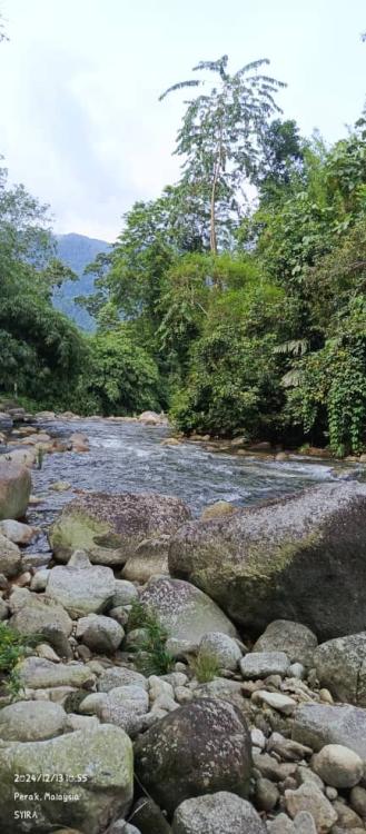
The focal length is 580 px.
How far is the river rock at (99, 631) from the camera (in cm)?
315.2
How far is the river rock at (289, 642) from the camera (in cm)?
318.0
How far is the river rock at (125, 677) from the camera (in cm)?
266.4
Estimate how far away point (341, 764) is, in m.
2.109
